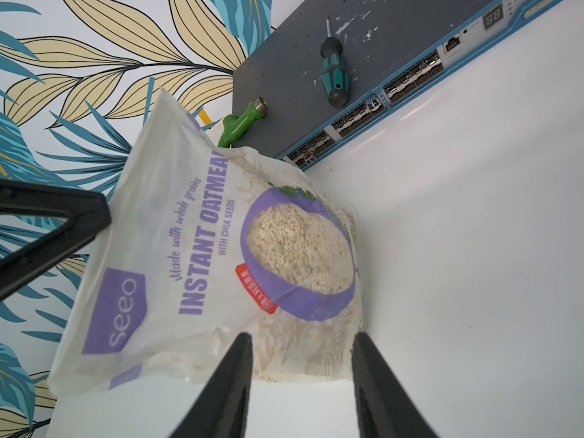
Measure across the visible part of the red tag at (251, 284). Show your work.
Actual size ≈ 3.4 cm
Opposite edges: (237, 265), (273, 313)
Size in pixels = √((273 - 237)² + (313 - 265)²) = 60 px
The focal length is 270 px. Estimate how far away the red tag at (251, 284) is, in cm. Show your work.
Distance from the camera = focal length × actual size / size in pixels = 270 × 3.4 / 60 = 15.3 cm
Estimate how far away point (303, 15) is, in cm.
45.7
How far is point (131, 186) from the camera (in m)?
0.139
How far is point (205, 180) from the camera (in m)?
0.165
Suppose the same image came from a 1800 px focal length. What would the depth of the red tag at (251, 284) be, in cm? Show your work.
Distance from the camera = focal length × actual size / size in pixels = 1800 × 3.4 / 60 = 102.0 cm
